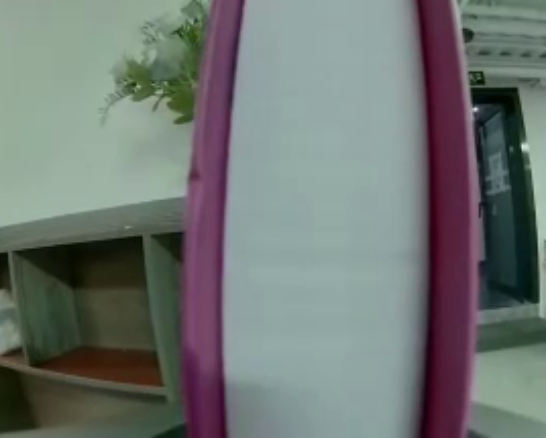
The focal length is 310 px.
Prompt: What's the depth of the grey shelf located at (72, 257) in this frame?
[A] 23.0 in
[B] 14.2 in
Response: A

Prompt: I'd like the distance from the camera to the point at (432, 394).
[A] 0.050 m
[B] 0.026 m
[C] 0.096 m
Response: A

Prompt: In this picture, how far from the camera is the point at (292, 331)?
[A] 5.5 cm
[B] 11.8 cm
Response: A

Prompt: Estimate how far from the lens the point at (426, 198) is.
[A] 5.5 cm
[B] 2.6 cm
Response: A

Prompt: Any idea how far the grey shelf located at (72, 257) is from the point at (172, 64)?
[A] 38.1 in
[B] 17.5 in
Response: B

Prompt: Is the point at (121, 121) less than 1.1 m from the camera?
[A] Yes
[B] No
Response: A

